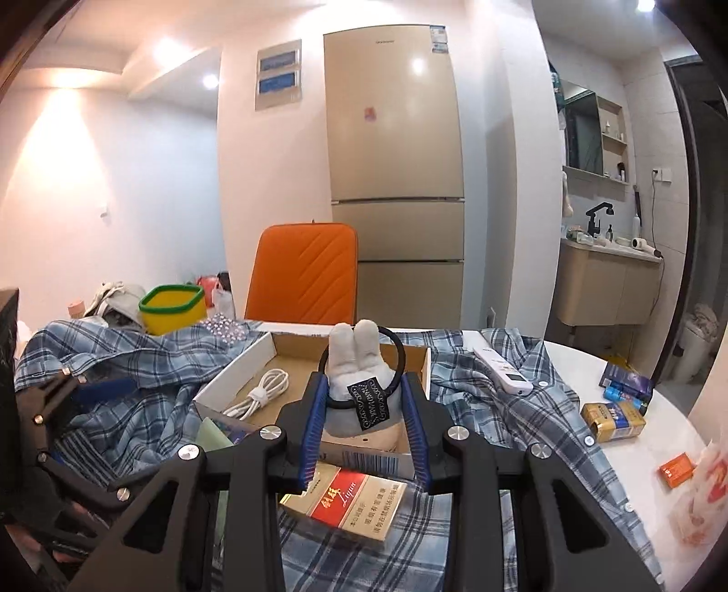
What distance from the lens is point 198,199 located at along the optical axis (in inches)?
108.45

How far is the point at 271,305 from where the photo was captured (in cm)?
79.0

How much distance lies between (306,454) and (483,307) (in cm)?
169.3

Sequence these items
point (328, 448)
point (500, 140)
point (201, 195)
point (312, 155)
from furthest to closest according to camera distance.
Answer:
point (201, 195), point (312, 155), point (500, 140), point (328, 448)

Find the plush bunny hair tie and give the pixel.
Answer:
[357,364]

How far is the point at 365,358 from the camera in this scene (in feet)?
0.407

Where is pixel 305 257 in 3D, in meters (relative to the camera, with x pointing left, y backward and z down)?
(0.153, -0.719, -0.131)

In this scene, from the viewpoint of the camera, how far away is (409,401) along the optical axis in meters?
0.098

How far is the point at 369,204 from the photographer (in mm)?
1037

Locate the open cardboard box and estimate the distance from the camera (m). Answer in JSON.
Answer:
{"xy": [237, 369], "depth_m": 0.338}

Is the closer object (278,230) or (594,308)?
(278,230)

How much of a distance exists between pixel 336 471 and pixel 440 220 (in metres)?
0.993

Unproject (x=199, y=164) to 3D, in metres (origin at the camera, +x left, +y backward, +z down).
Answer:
(1.996, -2.631, -1.727)

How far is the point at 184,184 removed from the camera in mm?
2502

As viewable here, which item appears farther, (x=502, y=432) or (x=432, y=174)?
(x=432, y=174)

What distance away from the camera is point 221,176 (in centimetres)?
157.1

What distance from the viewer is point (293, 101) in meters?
1.332

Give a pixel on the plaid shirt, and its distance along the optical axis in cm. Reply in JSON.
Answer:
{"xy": [501, 410], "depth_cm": 27.6}

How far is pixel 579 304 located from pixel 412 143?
1095 mm

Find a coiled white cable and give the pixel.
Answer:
(262, 392)

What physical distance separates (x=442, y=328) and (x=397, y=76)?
1.085 metres
